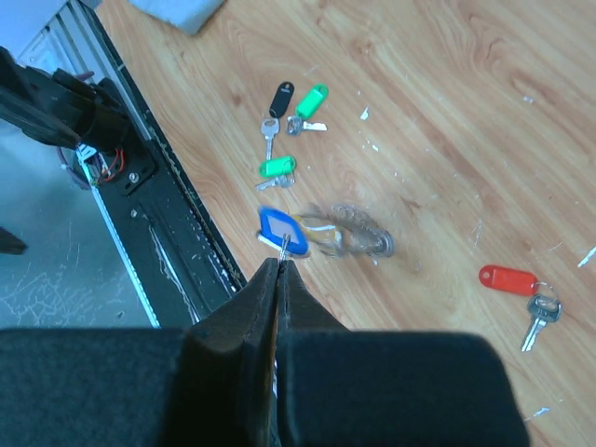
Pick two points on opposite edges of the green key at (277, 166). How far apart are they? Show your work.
Real span ≈ 4.8 cm
Opposite edges: (258, 170), (295, 163)
Span in pixels = √((295 - 258)² + (170 - 163)²) = 38 px
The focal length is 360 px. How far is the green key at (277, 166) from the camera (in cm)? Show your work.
Distance from the camera = focal length × real span / span in pixels = 360 × 4.8 / 38 = 45.5 cm
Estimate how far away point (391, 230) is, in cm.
38.1
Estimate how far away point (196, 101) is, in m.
0.504
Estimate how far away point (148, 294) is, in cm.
48.1
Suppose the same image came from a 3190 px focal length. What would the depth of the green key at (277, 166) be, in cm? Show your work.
Distance from the camera = focal length × real span / span in pixels = 3190 × 4.8 / 38 = 402.9 cm
